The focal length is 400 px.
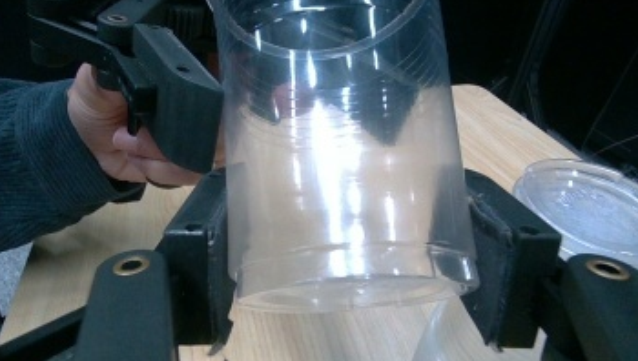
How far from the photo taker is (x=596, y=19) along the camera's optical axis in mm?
1240

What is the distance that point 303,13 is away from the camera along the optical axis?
0.263ft

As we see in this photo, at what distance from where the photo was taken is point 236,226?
0.079 meters

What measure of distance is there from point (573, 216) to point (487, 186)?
0.051 metres

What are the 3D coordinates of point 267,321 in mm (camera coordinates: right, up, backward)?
(-39, -105, -293)

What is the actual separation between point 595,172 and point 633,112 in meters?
1.472

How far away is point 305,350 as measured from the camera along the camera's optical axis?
27.8 cm

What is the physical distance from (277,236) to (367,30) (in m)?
0.045

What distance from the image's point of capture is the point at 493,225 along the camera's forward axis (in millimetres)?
82

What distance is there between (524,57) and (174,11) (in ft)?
4.799

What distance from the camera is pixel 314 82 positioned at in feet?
0.254

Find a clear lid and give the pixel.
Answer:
[600,208]

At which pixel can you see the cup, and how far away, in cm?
[345,152], 7.5 cm

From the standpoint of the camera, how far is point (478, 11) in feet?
4.111

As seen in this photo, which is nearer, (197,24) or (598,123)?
(197,24)

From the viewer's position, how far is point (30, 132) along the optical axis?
22.6 centimetres

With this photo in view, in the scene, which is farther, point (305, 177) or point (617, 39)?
point (617, 39)

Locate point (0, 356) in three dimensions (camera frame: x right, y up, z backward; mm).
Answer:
(-49, -27, -58)

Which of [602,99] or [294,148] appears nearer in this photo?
[294,148]
